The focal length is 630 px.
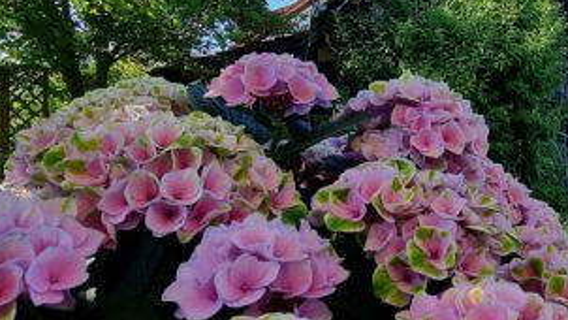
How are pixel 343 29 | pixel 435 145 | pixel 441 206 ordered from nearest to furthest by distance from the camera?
pixel 441 206
pixel 435 145
pixel 343 29

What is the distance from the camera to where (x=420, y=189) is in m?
0.84

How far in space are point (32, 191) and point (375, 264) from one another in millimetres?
651

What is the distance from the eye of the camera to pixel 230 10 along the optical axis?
6.37m

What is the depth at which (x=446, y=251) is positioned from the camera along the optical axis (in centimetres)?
80

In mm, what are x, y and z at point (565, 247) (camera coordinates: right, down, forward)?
(474, 149, 1000)

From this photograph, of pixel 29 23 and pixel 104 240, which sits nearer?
pixel 104 240

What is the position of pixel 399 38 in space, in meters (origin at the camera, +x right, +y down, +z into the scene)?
(1.23, -1.29, 6.48)

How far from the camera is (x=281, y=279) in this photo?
720 millimetres

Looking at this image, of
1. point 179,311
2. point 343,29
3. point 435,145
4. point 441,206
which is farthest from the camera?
point 343,29

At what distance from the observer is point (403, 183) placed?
0.84 m

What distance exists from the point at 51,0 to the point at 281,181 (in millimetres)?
8202

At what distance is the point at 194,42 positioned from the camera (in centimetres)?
832

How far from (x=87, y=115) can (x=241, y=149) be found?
1.44ft

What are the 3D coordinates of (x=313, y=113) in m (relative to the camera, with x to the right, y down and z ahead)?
(0.07, -0.10, 1.40)

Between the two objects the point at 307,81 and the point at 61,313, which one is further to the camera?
the point at 307,81

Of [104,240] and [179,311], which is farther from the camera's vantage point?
[104,240]

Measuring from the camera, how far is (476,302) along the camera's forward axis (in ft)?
2.23

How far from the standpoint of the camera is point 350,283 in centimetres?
89

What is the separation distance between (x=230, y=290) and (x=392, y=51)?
6.31m

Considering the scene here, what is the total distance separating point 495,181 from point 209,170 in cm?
54

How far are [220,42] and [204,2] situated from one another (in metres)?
2.55

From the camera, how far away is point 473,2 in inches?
263
